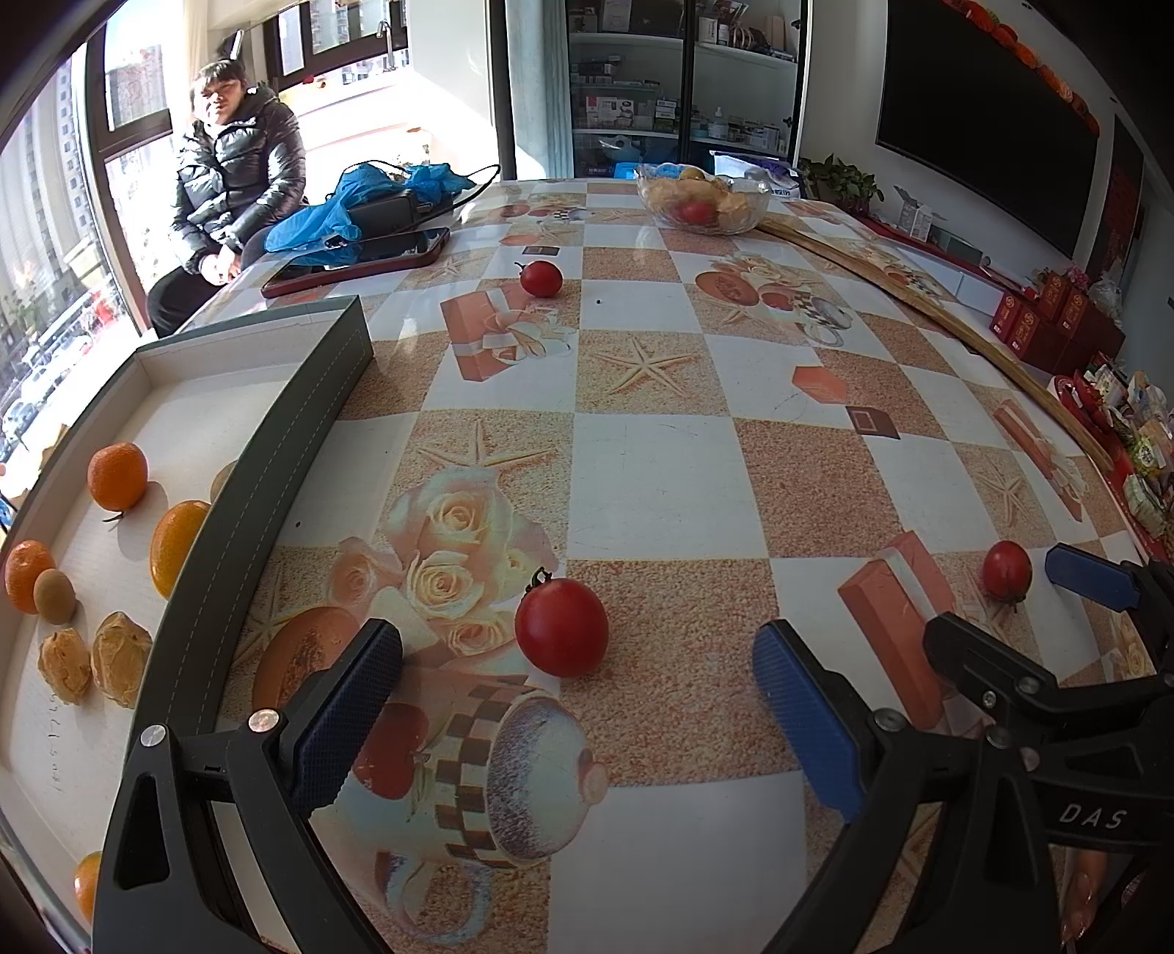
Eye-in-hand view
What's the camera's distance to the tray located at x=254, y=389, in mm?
Depth: 191 mm.
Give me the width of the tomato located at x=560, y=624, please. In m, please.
Maybe 0.023 m.
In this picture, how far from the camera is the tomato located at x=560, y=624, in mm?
The camera is 101 mm from the tomato located at x=560, y=624.
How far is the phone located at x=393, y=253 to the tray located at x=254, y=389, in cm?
17.0 cm
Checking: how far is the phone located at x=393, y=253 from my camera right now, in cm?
29.3 cm.
